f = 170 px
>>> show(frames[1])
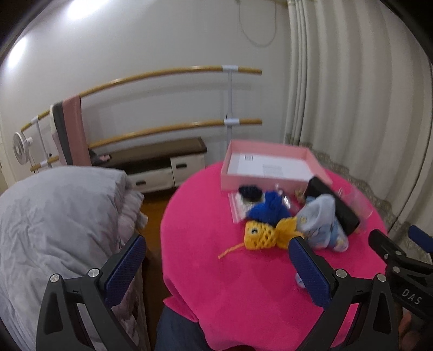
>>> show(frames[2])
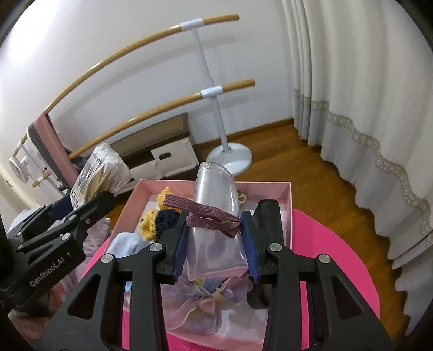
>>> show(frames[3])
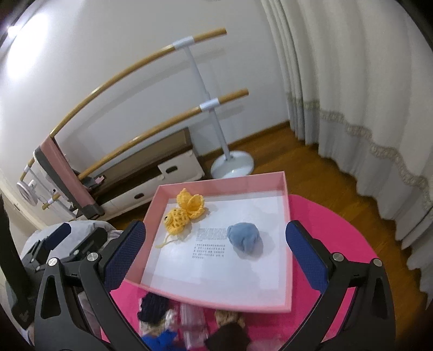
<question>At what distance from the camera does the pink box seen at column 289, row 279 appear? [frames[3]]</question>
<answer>Somewhere near 0.202 metres.</answer>
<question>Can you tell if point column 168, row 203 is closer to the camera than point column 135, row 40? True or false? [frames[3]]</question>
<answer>true</answer>
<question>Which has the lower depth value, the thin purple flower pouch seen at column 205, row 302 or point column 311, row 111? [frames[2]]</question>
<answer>I'd say the thin purple flower pouch seen at column 205, row 302.</answer>
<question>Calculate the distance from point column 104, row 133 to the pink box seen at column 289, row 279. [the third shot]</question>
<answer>I'd say 1.713 metres.</answer>
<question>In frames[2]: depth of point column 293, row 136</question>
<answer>The depth is 1.553 metres.</answer>
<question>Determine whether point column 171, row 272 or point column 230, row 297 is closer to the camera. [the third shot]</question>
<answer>Point column 230, row 297, by the look of it.</answer>
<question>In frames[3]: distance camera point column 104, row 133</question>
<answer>It's 1.322 metres away.</answer>
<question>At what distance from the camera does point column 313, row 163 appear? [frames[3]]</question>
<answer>1.302 metres from the camera.</answer>
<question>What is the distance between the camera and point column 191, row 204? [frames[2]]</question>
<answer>Approximately 0.100 metres.</answer>
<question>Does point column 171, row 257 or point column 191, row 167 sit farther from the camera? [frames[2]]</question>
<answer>Farther: point column 191, row 167</answer>
